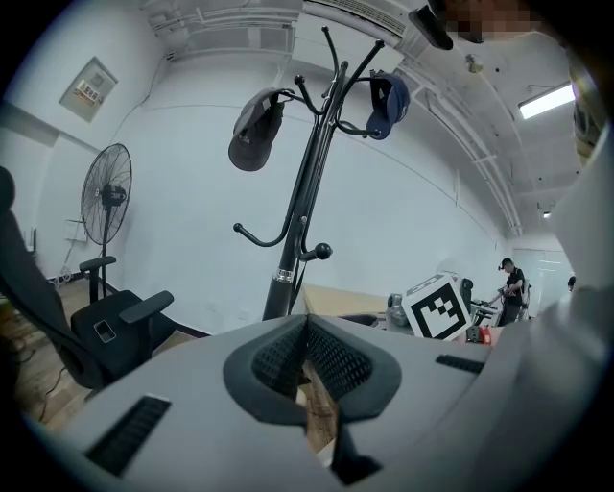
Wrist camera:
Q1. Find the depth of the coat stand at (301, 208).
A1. I'd say 29.5 centimetres.

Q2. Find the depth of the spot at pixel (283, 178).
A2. I'd say 116.0 centimetres.

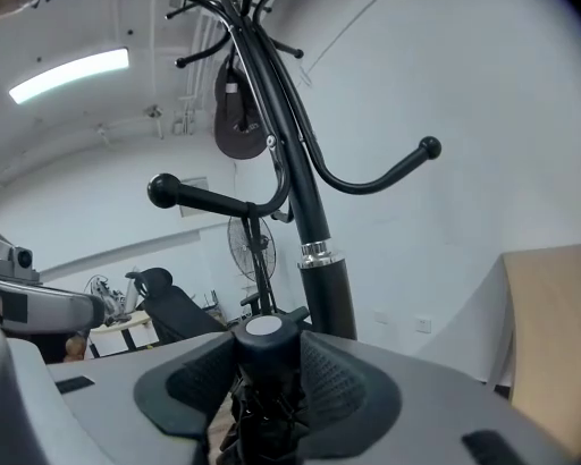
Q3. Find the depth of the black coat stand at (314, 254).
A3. I'd say 16.9 centimetres.

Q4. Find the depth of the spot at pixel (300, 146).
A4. I'd say 17.2 centimetres.

